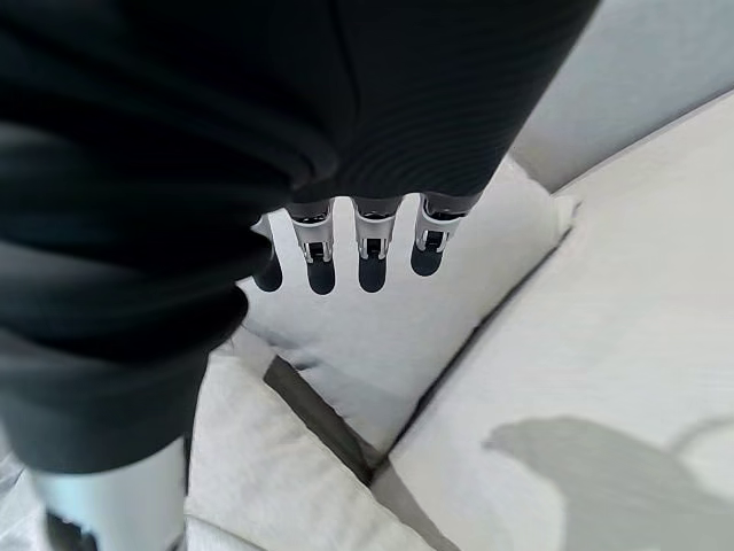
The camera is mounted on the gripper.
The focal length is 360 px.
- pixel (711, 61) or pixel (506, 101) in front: pixel (506, 101)
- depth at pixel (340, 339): 44.5 centimetres
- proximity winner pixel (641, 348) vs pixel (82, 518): pixel (82, 518)
